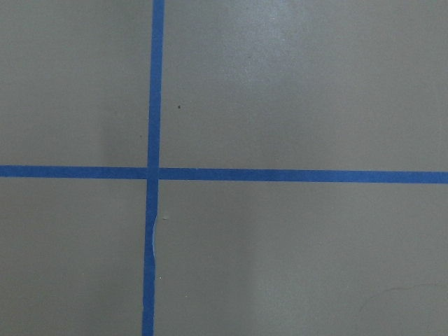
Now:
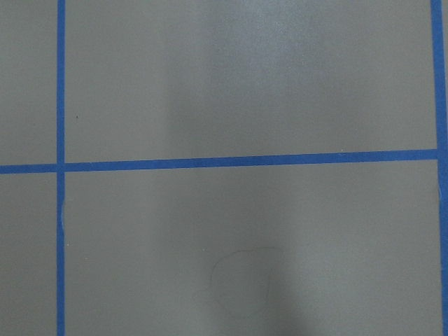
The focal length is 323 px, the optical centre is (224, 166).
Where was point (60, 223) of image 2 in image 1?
[147, 248]
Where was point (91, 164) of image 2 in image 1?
[194, 170]
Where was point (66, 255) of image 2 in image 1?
[154, 290]
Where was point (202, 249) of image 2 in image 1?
[340, 283]
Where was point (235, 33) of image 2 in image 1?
[387, 17]
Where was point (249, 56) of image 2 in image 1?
[403, 47]
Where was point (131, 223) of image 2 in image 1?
[247, 249]
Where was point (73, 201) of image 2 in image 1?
[167, 218]
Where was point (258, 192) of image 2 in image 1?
[411, 214]
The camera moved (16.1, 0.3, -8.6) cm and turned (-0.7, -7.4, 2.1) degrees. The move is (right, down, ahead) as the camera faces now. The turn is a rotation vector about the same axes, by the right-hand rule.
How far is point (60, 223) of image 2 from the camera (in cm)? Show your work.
Same point in image 1: (147, 248)
Lens distortion: small
With the camera's turn undone = (147, 248) rotated by (0.7, 7.4, -2.1) degrees = (193, 244)
Disparity in x = 193 - 60 = 133 px
Pixels from centre = 193 - 224 = -31 px
Depth = (focal length * move right - pixels from centre * move ahead) / disparity = (323 * 16.1 - (-31) * (-8.6)) / 133 = (5200.3 - 266.6) / 133 = 4933.7 / 133 = 37.1 cm
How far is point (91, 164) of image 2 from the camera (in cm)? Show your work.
Same point in image 1: (194, 170)
Lens distortion: small
With the camera's turn undone = (194, 170) rotated by (0.7, 7.4, -2.1) degrees = (236, 166)
Disparity in x = 236 - 91 = 145 px
Pixels from centre = 236 - 224 = 12 px
Depth = (focal length * move right - pixels from centre * move ahead) / disparity = (323 * 16.1 - 12 * (-8.6)) / 145 = (5200.3 - (-103.2)) / 145 = 5303.5 / 145 = 36.6 cm
